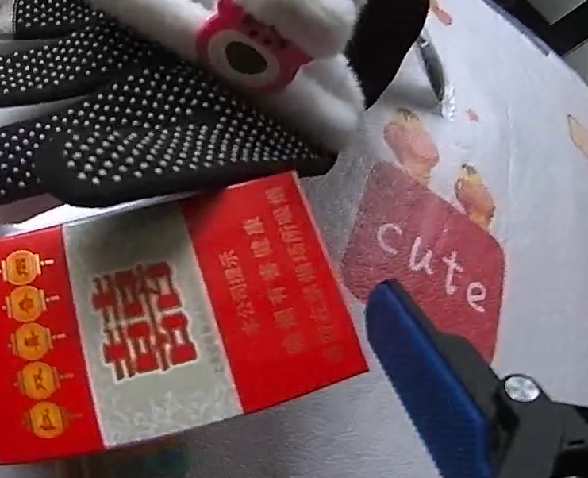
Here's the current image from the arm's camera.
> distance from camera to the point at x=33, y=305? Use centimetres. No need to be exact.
10 centimetres
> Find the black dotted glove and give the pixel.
x=108, y=111
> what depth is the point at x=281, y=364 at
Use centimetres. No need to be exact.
11 centimetres
